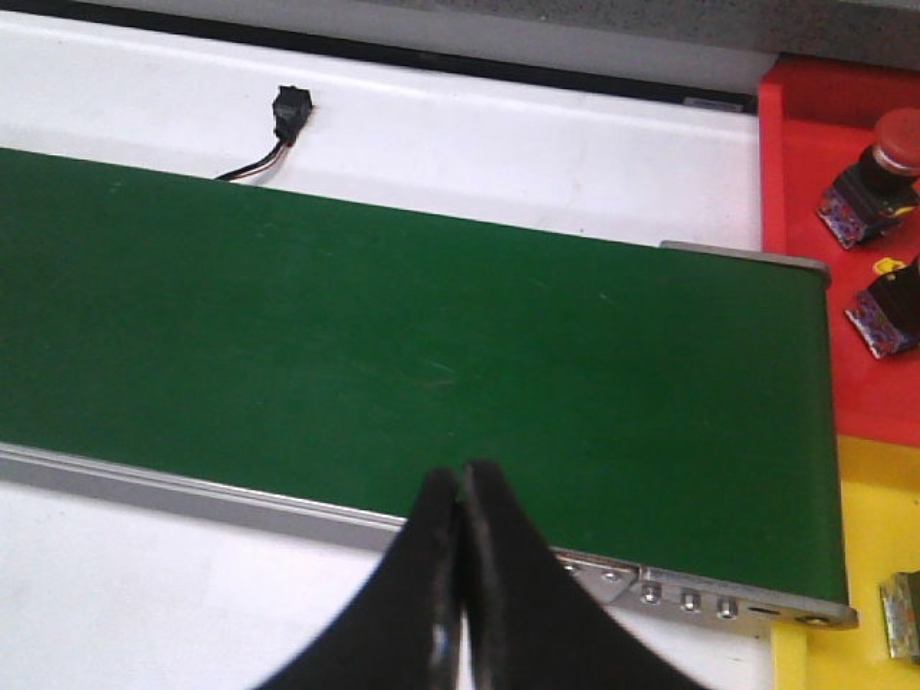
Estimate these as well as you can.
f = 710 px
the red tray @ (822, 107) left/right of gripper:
right
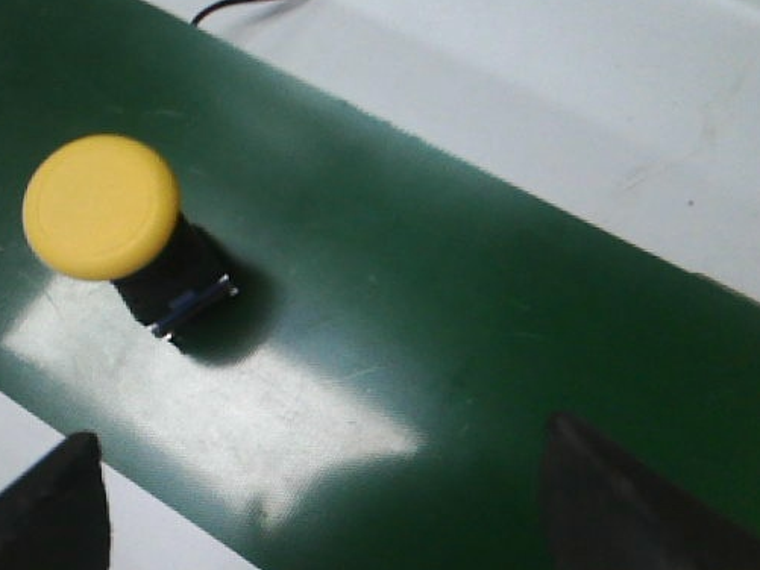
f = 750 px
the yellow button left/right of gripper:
left
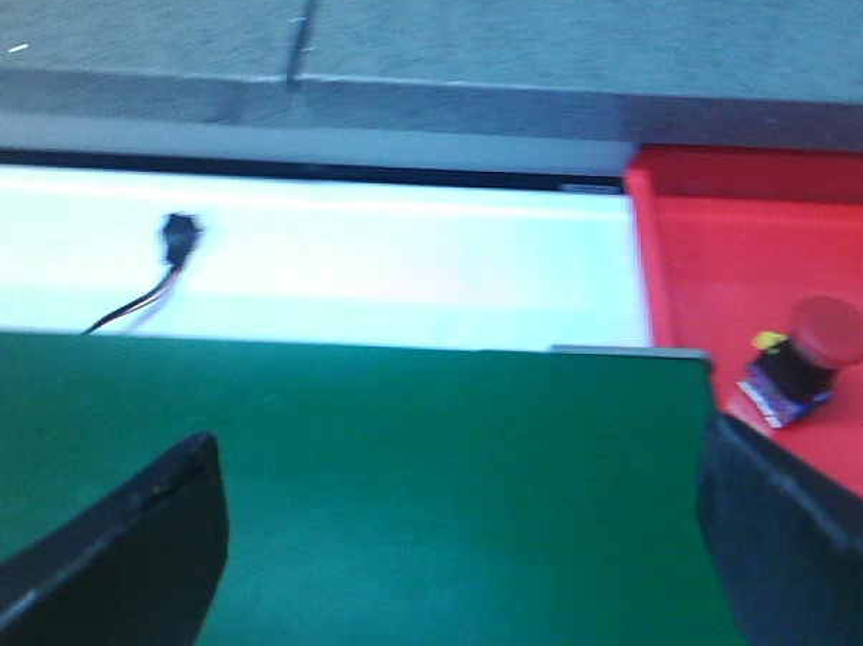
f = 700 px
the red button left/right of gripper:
right
